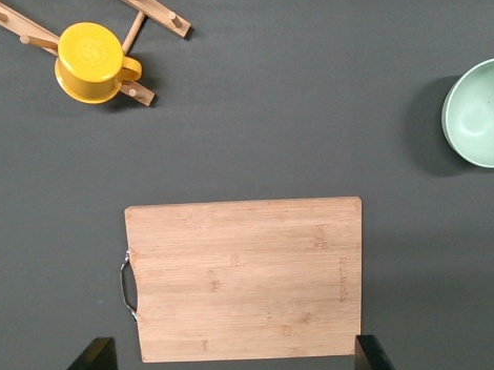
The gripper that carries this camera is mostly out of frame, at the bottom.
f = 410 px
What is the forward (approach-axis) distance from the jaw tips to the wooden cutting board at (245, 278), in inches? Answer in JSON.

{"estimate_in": 16.4}

